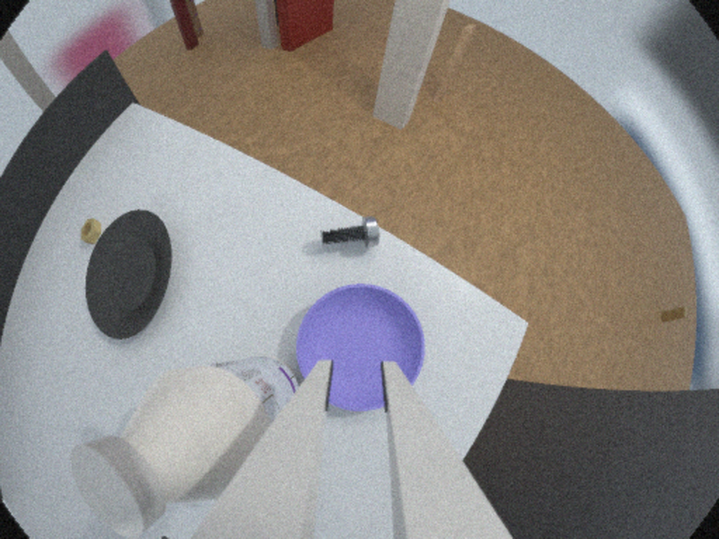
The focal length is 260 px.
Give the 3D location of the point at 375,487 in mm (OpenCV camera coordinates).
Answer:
(16, 222, 205)

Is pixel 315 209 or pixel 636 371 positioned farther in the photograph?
pixel 636 371

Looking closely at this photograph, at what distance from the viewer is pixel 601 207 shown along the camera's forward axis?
1.51 metres

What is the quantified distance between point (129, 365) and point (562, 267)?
1867 millimetres

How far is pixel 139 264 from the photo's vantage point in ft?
0.78

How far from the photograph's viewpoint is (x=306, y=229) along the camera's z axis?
27.0 cm

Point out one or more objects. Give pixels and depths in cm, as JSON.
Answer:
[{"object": "bolt", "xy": [354, 233], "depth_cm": 25.2}, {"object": "bottle", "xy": [181, 440], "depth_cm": 6.1}, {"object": "nut", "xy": [93, 233], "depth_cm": 22.9}, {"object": "bowl", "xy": [360, 341], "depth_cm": 24.2}, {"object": "plate", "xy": [128, 274], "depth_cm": 23.2}]

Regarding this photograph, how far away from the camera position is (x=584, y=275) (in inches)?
51.40

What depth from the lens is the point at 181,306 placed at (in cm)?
23.5

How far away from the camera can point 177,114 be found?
1.35m

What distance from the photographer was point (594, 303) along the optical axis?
1.26m

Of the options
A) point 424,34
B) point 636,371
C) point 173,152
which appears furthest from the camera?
point 636,371

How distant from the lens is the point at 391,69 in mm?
1065

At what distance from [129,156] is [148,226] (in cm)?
17.3

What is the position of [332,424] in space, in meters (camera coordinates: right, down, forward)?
(-0.026, 0.148, 0.221)

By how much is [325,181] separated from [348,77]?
95.9 cm

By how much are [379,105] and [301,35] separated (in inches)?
45.46

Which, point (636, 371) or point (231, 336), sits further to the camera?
point (636, 371)
